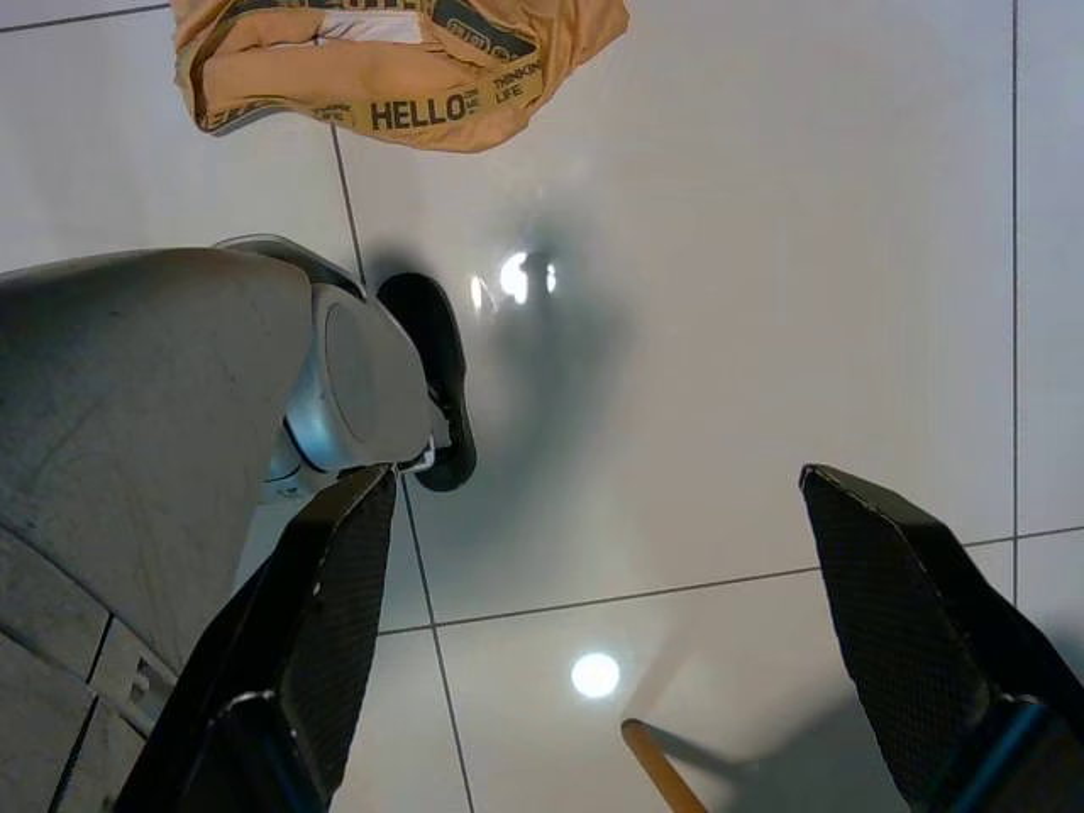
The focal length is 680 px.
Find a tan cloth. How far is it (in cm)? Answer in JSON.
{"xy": [400, 68], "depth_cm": 55.2}
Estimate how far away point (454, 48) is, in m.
0.547
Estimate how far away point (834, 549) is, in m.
0.103
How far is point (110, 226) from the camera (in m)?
0.577
